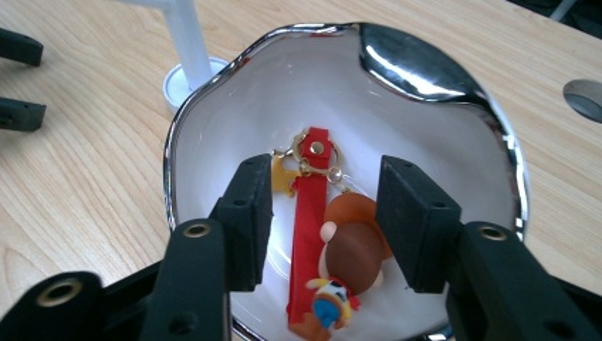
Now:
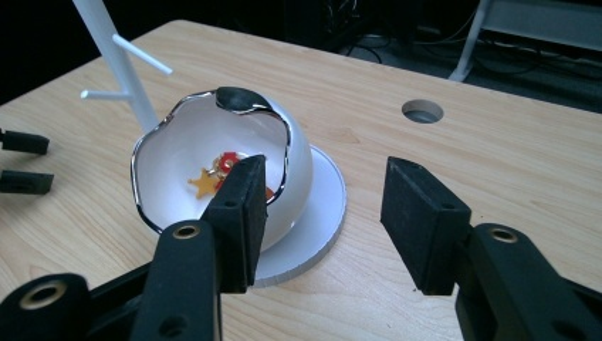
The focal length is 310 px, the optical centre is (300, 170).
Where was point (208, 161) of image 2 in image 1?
[282, 136]
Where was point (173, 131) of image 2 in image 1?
[241, 84]
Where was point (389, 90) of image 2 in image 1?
[542, 55]
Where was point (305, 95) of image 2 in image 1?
hidden
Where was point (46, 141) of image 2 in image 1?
[40, 46]
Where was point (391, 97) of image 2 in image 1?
[545, 68]
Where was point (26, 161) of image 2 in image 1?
[11, 72]
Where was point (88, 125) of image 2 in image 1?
[100, 31]
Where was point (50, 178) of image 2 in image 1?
[40, 110]
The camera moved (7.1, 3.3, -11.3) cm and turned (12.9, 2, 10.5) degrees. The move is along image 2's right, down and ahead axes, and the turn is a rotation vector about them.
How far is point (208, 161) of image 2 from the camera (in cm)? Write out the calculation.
In image 1: (282, 136)
Lens distortion: small
With the camera's turn undone = (282, 136) rotated by (-12.9, -2, -10.5) degrees = (272, 211)
Shift in x = 272 - 208 = 64 px
Pixels from centre = 272 - 300 = -28 px
Depth = (focal length * move right - pixels from centre * move ahead) / shift = (310 * 7.1 - (-28) * (-11.3)) / 64 = (2201 - 316.4) / 64 = 1884.6 / 64 = 29.4 cm
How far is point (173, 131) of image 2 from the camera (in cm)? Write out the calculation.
In image 1: (241, 84)
Lens distortion: small
With the camera's turn undone = (241, 84) rotated by (-12.9, -2, -10.5) degrees = (224, 168)
Shift in x = 224 - 173 = 51 px
Pixels from centre = 224 - 300 = -76 px
Depth = (focal length * move right - pixels from centre * move ahead) / shift = (310 * 7.1 - (-76) * (-11.3)) / 51 = (2201 - 858.8) / 51 = 1342.2 / 51 = 26.3 cm
